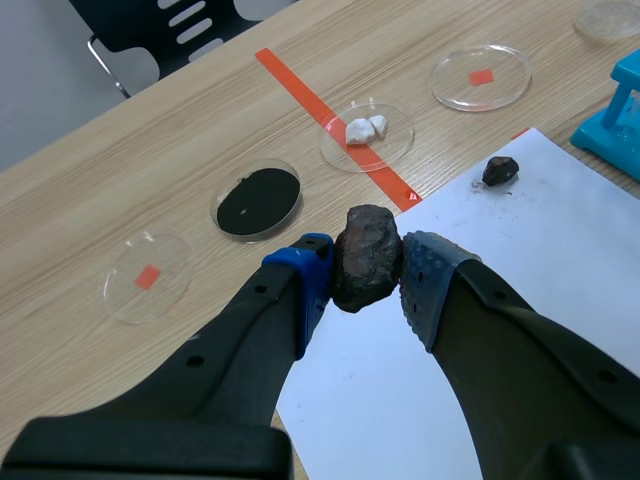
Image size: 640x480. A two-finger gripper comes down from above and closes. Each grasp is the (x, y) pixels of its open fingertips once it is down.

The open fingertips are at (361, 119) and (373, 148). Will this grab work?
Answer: Yes

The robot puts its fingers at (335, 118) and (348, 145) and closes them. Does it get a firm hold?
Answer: No

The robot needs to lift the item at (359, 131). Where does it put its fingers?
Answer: [[358, 157], [372, 110]]

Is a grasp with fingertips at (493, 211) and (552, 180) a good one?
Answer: No

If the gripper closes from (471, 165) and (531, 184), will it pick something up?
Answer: Yes

